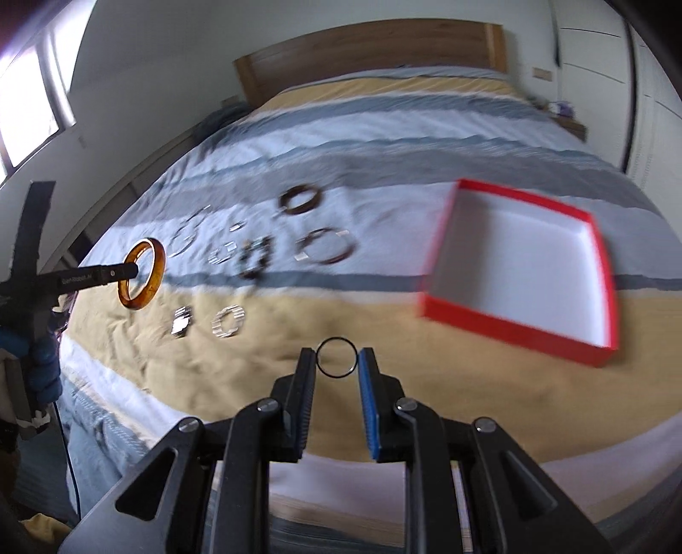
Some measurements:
Find the depth of the spot at (262, 188). Tell me briefly. Approximately 50.3 centimetres.
Tell me the distance between the camera and the spot at (232, 379). Answer in a sentence. The depth is 23.3 centimetres.
Give an estimate of the distance between the spot at (188, 272) and the spot at (380, 104). Answer in a sentence. My estimate is 94.9 centimetres.
What is the distance between the camera and the spot at (188, 272)? Tell me briefly. Somewhere near 37.3 centimetres.
